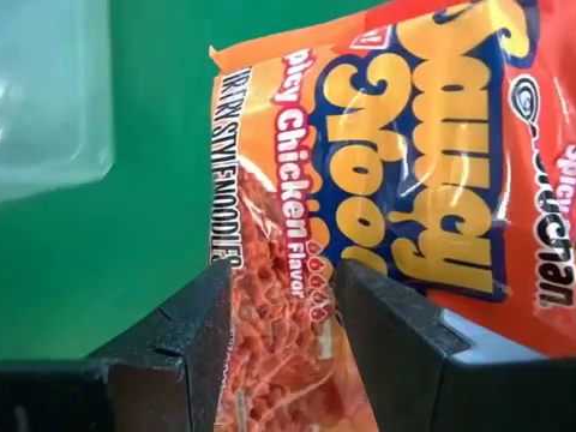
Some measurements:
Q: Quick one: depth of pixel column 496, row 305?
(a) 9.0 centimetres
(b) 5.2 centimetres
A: a
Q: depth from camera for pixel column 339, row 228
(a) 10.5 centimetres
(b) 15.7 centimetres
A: a
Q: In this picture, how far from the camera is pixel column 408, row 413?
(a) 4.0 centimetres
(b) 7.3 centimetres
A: b
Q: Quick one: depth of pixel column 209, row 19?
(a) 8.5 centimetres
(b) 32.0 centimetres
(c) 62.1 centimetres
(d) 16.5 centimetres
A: d
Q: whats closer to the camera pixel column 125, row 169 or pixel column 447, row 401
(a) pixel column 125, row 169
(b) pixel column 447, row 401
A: b
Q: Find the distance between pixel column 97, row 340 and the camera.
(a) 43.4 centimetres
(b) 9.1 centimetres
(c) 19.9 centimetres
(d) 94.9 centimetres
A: c
